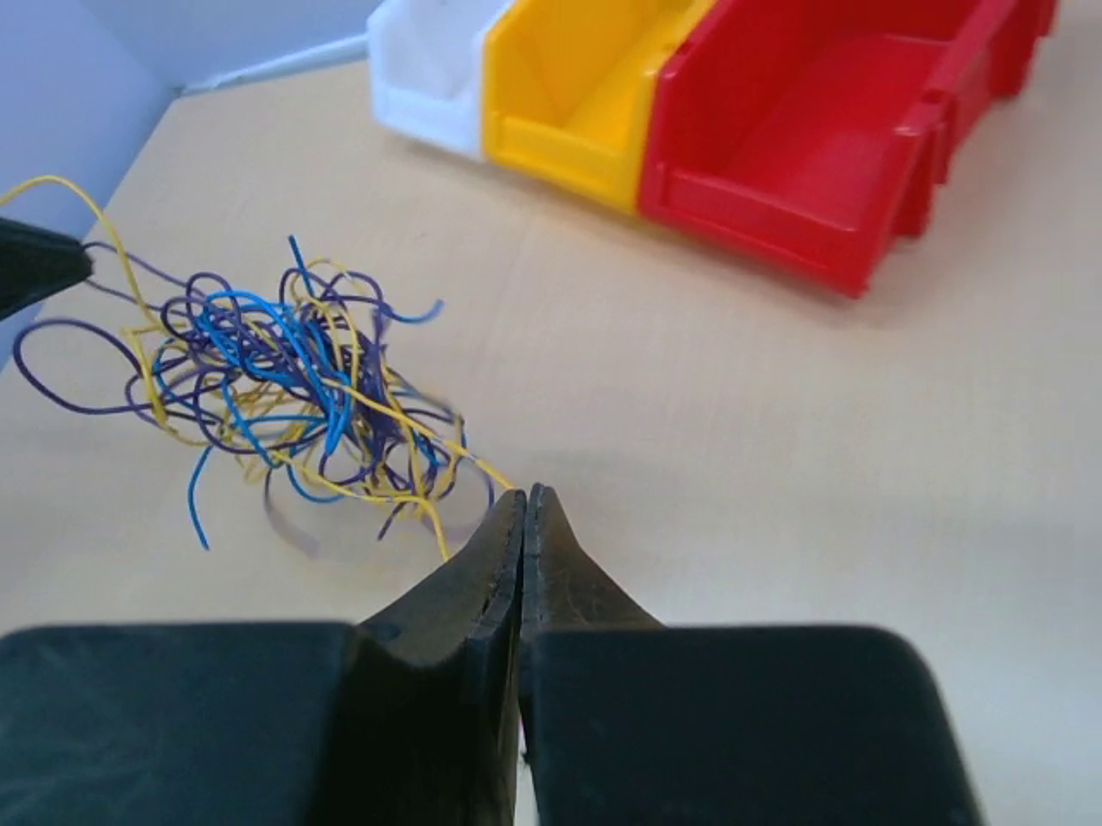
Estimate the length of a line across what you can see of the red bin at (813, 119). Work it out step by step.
Real size ≈ 12.6 cm
Edges: (684, 43), (955, 149)
Size in the image = sqrt((955 - 684)^2 + (149 - 43)^2) = 291 px
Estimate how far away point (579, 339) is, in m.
0.360
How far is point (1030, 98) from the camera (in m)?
0.318
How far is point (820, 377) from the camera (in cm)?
29.9
